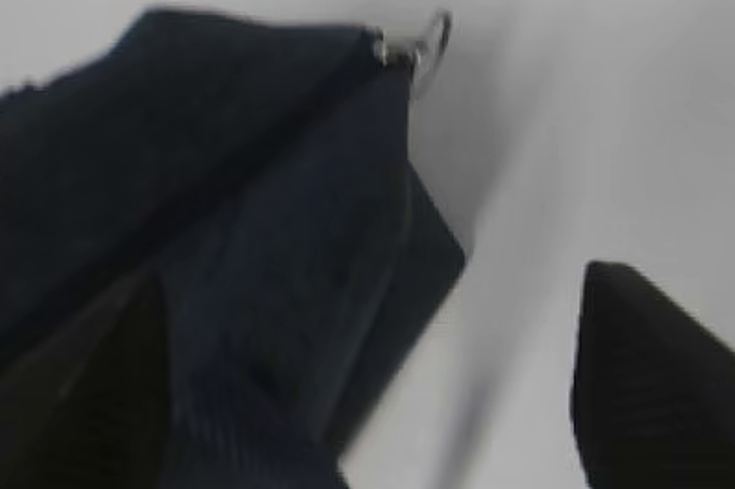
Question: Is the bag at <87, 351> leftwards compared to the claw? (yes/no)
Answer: yes

